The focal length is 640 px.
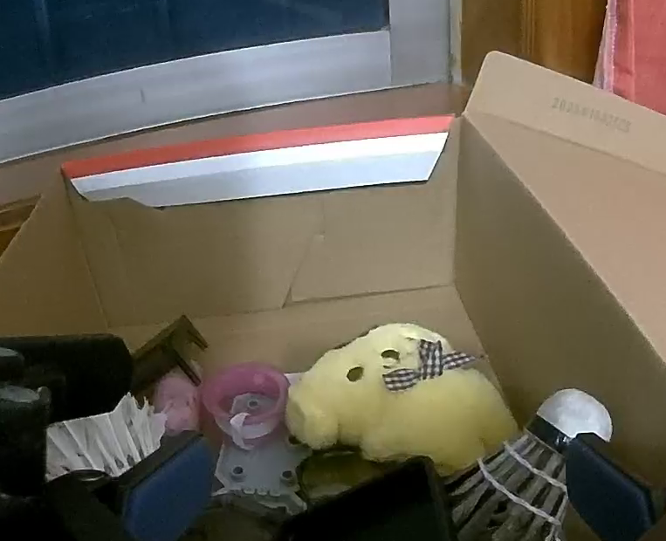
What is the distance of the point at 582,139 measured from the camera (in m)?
0.378

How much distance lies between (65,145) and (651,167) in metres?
0.421

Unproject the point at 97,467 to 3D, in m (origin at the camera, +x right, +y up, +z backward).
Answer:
(-0.104, -0.084, -0.261)

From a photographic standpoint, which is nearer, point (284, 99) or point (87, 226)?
point (87, 226)

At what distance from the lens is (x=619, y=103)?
37.5 centimetres

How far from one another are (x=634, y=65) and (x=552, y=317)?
21.0cm

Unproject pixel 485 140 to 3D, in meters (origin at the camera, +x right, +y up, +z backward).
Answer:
(0.078, 0.067, -0.326)

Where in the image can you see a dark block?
[372, 538]

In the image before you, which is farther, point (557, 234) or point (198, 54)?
point (198, 54)

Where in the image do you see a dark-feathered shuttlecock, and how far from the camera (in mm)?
[529, 486], 186 mm

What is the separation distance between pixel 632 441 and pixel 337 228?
24.4 cm

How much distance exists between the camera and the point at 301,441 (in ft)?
0.951

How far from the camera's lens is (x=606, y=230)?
0.828 feet

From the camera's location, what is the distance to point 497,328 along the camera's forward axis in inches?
13.09

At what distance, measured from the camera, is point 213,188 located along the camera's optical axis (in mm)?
375

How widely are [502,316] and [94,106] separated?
33.0 centimetres

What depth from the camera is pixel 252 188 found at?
0.378m

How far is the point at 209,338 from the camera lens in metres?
0.398

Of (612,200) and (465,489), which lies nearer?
(465,489)
